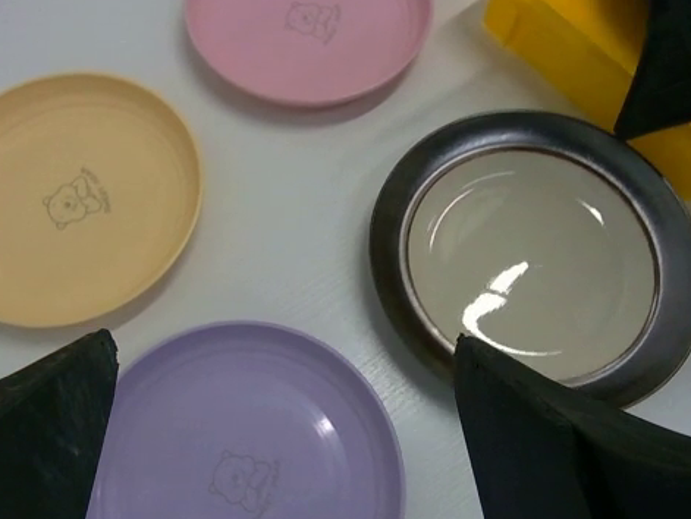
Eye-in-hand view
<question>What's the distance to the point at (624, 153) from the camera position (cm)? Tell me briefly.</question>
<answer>It's roughly 42.4 cm from the lens.</answer>
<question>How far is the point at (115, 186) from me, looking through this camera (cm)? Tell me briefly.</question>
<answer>About 41.4 cm from the camera.</answer>
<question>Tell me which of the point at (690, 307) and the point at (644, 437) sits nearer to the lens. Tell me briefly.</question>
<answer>Looks like the point at (644, 437).</answer>
